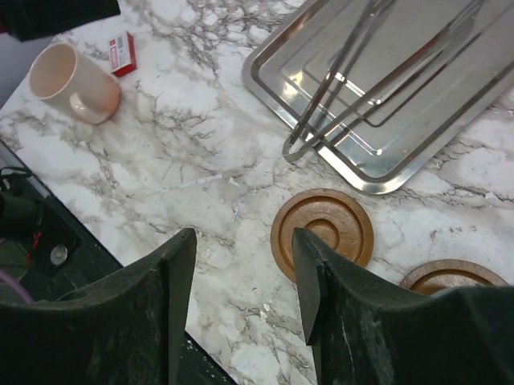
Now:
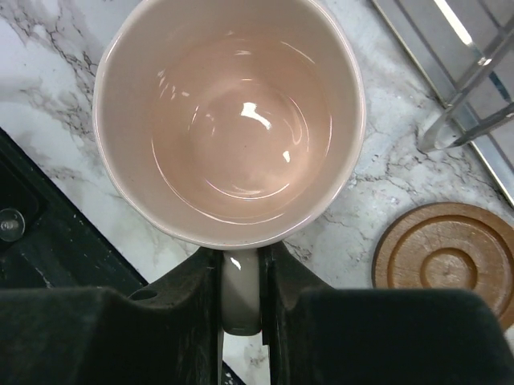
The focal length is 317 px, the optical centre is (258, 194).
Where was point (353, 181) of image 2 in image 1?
[254, 190]
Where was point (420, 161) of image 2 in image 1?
[293, 170]
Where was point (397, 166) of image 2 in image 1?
[279, 175]
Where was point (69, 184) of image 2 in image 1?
[93, 225]
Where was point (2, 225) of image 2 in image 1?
[55, 255]
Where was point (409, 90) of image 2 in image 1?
[279, 130]
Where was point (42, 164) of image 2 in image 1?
[79, 216]
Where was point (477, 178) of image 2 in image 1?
[330, 172]
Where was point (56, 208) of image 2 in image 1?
[85, 241]
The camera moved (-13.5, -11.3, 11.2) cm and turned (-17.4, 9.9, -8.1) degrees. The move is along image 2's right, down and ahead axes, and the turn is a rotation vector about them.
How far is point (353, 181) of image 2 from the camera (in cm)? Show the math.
Same point in image 1: (254, 190)
Lens distortion: small
Without the rotation = (254, 190) rotated by (17.4, -9.9, 8.1) degrees = (204, 85)
Shift in x = 204 - 353 = -149 px
Pixels from centre = 204 - 258 = -54 px
Depth = (focal length × move right - pixels from centre × move ahead) / shift = (317 × (-13.5) - (-54) × 11.2) / (-149) = (-4279.5 - (-604.8)) / (-149) = -3674.7 / (-149) = 24.7 cm
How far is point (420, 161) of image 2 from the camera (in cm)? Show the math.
Same point in image 1: (293, 170)
Lens distortion: small
Without the rotation = (293, 170) rotated by (17.4, -9.9, 8.1) degrees = (249, 70)
Shift in x = 249 - 420 = -171 px
Pixels from centre = 249 - 258 = -9 px
Depth = (focal length × move right - pixels from centre × move ahead) / shift = (317 × (-13.5) - (-9) × 11.2) / (-171) = (-4279.5 - (-100.8)) / (-171) = -4178.7 / (-171) = 24.4 cm
